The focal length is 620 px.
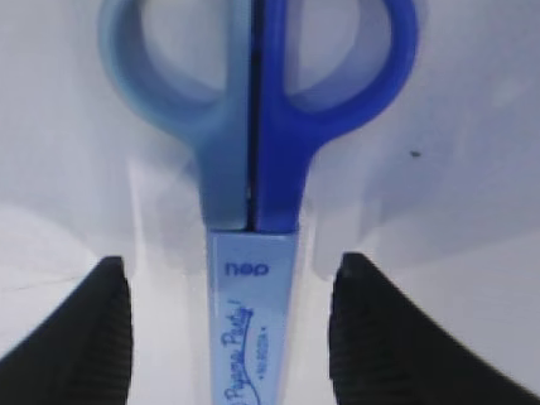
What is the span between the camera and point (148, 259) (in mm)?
133

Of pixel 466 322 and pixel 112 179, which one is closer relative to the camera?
pixel 112 179

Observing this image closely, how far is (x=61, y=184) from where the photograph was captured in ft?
0.40

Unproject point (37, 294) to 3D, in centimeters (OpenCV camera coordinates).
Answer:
(-5.2, 2.0, 13.8)

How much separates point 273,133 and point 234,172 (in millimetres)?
11

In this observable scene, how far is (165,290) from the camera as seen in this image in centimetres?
13.8

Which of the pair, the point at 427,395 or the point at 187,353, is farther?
the point at 187,353

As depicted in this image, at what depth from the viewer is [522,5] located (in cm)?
10.4

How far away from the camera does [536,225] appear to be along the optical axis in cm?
13.0

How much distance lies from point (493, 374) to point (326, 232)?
5.2 centimetres

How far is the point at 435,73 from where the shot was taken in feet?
0.36

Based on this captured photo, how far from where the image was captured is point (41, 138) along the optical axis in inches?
4.56

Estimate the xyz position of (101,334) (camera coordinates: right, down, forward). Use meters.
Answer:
(-0.026, 0.020, 0.095)

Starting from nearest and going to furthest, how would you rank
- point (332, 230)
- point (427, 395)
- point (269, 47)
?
point (427, 395) < point (269, 47) < point (332, 230)

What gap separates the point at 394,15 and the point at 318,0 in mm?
13

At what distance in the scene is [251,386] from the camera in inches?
5.70

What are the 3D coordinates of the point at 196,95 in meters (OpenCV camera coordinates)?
(-0.013, -0.019, 0.111)

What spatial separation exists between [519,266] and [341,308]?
46mm

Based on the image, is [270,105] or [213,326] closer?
[270,105]

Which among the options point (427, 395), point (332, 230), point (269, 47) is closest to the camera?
point (427, 395)

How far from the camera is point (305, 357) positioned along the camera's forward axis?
0.492 ft
